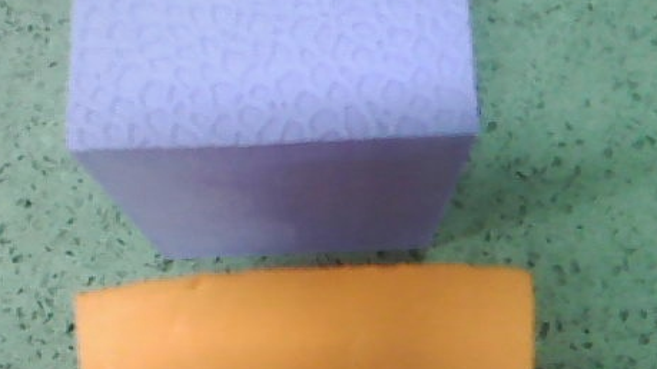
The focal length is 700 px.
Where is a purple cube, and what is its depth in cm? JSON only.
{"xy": [269, 103], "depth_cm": 10.2}
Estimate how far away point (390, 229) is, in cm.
14.2
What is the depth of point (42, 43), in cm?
17.6
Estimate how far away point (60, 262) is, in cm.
16.1
